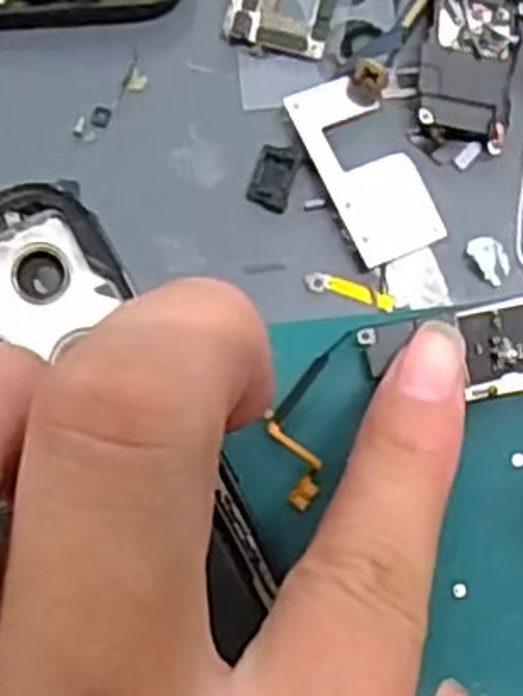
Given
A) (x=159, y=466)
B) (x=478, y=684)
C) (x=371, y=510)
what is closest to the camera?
(x=159, y=466)

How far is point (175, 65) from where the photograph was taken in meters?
0.22

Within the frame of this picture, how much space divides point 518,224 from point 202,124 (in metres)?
0.07

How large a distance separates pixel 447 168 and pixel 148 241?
64 mm

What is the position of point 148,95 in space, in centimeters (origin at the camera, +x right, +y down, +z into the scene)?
(-2.3, -5.2, 21.7)

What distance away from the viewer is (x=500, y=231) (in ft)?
0.68

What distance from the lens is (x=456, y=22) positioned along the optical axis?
0.690 feet

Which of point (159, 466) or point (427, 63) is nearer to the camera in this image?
point (159, 466)

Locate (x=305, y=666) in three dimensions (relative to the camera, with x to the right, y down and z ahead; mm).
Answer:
(6, 43, 131)

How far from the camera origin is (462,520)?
0.590 feet

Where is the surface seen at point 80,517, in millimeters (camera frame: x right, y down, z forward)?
(-19, 18, 107)

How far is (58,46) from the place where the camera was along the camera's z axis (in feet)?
0.72

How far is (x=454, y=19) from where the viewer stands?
0.21 metres

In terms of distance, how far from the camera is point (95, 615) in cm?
10.7

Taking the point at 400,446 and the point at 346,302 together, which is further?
the point at 346,302

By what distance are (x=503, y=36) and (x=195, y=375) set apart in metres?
0.13

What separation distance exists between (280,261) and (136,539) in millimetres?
109

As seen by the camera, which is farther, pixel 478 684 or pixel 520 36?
pixel 520 36

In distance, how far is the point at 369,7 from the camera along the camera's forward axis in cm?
21.7

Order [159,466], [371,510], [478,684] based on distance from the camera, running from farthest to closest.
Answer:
[478,684]
[371,510]
[159,466]

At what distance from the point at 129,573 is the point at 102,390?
0.02 meters

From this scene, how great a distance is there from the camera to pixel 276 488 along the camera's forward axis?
182 millimetres

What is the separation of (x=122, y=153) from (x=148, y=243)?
0.80 inches
